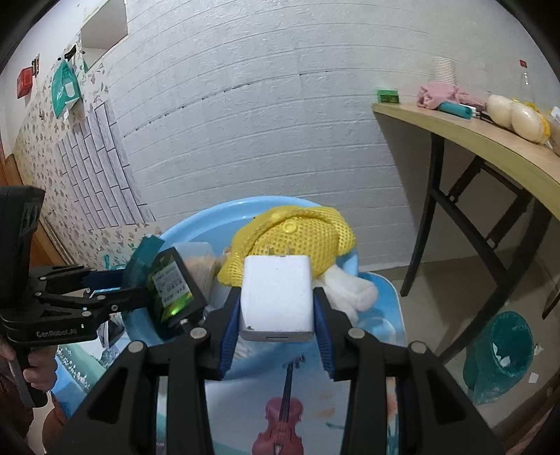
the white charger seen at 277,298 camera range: 10.7 cm
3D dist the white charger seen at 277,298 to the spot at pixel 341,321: 3.6 cm
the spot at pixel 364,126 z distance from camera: 53.6 cm
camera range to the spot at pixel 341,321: 8.5 cm
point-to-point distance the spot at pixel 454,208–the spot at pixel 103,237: 160.5 cm
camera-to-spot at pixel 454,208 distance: 40.1 cm
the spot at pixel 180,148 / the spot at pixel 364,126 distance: 59.6 cm
